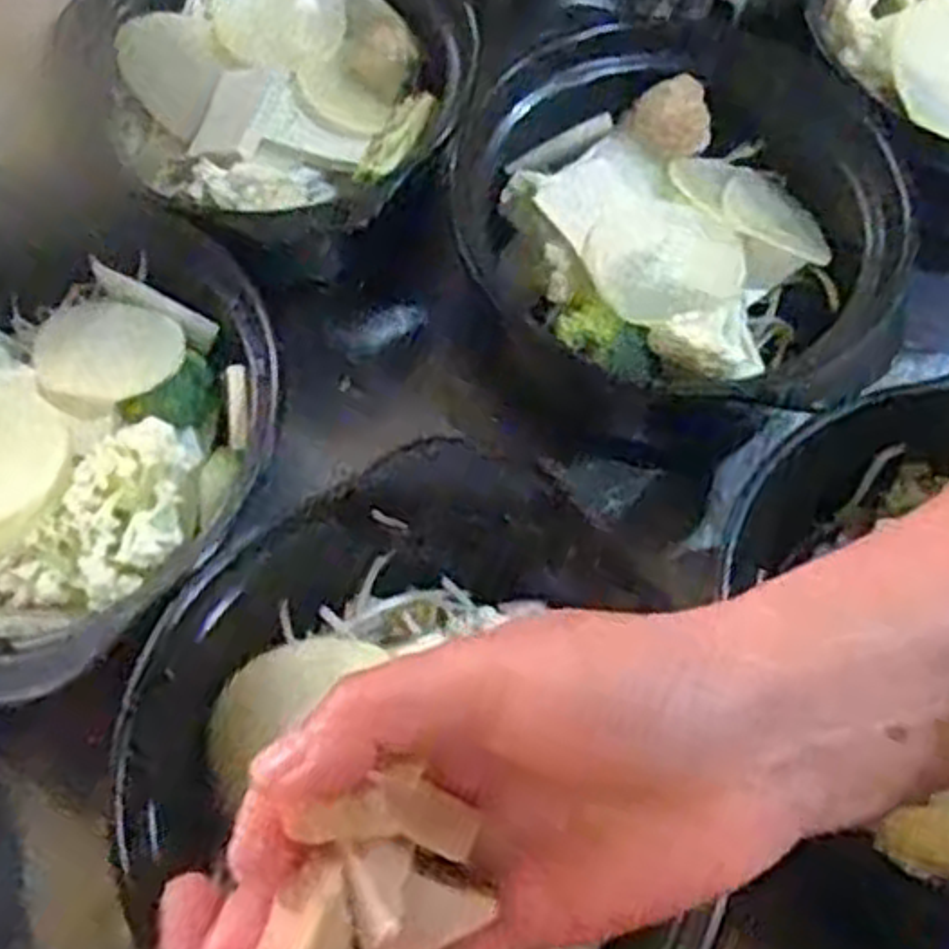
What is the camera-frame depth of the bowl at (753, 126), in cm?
50.4
